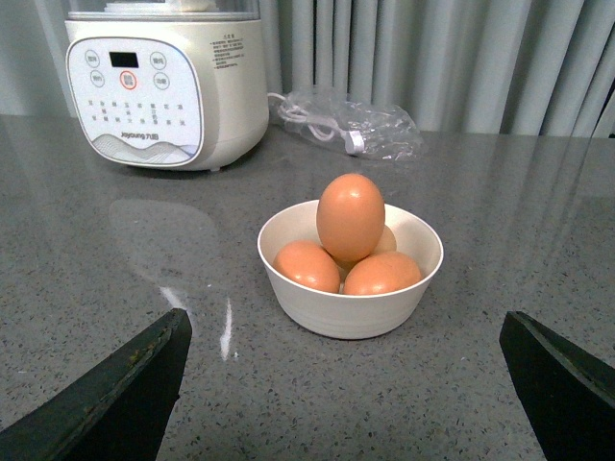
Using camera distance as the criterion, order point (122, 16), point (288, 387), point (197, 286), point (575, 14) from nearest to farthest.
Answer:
point (288, 387), point (197, 286), point (122, 16), point (575, 14)

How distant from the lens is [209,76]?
39.2 centimetres

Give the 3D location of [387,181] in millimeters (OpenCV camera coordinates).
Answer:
(96, -66, 462)

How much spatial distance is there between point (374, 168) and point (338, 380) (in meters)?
0.336

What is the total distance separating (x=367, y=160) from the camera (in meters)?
0.521

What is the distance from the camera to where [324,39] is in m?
0.589

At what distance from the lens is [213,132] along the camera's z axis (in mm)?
418

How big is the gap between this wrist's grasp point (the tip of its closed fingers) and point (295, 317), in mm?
146

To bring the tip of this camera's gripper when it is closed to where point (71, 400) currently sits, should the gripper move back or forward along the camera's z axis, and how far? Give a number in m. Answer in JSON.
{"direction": "back", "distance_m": 0.035}

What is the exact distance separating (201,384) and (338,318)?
85 mm

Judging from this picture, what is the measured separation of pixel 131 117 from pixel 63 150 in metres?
0.221

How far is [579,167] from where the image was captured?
0.506 meters

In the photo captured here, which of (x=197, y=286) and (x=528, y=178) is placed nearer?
(x=197, y=286)

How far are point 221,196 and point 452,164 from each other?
0.309m

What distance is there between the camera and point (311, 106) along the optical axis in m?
0.593

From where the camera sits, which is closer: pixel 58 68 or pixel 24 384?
pixel 24 384

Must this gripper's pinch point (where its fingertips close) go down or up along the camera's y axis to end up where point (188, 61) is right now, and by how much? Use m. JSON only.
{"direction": "up", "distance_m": 0.192}

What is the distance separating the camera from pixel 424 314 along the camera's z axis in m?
0.259

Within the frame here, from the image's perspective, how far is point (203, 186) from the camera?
1.435ft

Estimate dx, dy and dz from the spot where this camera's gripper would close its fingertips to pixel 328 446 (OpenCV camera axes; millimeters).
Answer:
(2, 78, 81)

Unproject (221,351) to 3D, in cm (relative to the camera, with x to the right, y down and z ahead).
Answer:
(-5.2, 7.1, 23.1)

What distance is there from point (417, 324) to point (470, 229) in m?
0.151

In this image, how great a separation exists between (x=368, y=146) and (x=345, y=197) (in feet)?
1.011

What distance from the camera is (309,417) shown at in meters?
0.194

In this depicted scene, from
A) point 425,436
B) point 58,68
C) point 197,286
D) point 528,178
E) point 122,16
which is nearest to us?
point 425,436

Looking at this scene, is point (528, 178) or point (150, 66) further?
point (528, 178)

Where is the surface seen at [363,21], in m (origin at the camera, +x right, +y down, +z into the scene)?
(0.083, -0.322, 0.571)
